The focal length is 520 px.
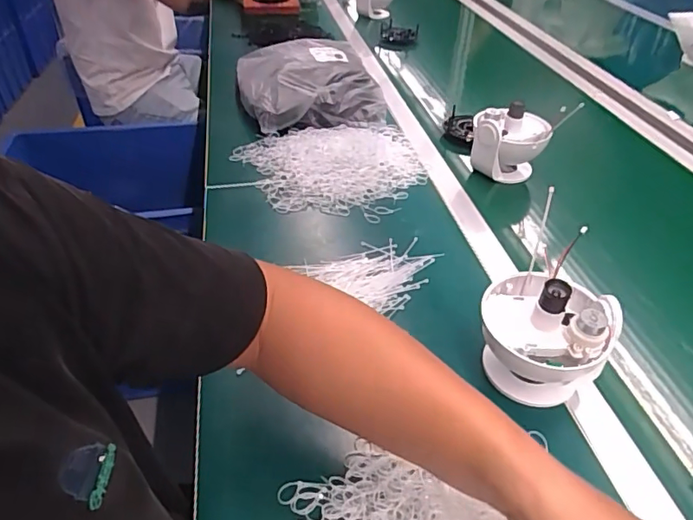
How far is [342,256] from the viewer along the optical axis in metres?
0.674

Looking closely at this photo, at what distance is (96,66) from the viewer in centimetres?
129.2

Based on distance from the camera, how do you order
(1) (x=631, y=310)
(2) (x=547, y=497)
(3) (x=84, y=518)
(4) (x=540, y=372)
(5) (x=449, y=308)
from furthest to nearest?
1. (1) (x=631, y=310)
2. (5) (x=449, y=308)
3. (4) (x=540, y=372)
4. (2) (x=547, y=497)
5. (3) (x=84, y=518)

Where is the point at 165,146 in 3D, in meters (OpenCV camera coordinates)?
(-0.465, -0.292, 1.347)

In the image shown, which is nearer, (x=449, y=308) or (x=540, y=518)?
(x=540, y=518)

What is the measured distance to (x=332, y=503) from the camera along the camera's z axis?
418 mm

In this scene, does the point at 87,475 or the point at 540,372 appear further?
the point at 540,372

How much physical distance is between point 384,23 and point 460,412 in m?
1.347

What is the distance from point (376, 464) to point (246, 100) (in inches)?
27.81

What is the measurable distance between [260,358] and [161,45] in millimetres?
1237

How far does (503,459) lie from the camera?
0.305 metres

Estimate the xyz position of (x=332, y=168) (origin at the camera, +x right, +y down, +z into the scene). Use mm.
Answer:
(-22, -142, 813)

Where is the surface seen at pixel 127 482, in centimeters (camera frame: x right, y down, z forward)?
(-11.1, 11.3, 26.6)

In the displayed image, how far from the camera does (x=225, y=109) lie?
962 millimetres

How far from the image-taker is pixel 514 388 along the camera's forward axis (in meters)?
0.512

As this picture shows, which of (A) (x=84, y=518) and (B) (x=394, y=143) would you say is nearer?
(A) (x=84, y=518)

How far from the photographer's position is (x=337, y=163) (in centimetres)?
82.4

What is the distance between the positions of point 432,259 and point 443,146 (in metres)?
0.341

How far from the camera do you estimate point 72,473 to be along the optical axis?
0.229 metres

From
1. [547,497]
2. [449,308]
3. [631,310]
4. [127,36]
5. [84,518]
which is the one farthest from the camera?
[127,36]

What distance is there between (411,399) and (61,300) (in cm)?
21.0

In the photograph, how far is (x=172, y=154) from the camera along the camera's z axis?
52.81 inches

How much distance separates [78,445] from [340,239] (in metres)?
0.493
